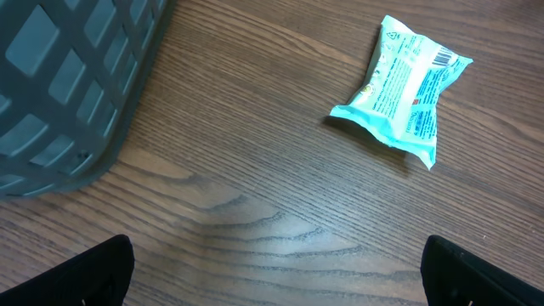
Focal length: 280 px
What vertical offset, in the gripper frame, lies between the teal packet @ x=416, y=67 and the gripper's approach axis in cm?
Answer:
3.6cm up in the wrist view.
From the tips of the fingers, how far forward along the approach axis is the teal packet in cm?
Answer:
I'd say 16.7cm.
What lateral offset do the fingertips have to make up to be aligned with the teal packet in cm?
Answer:
Best guess: 12.0cm right.
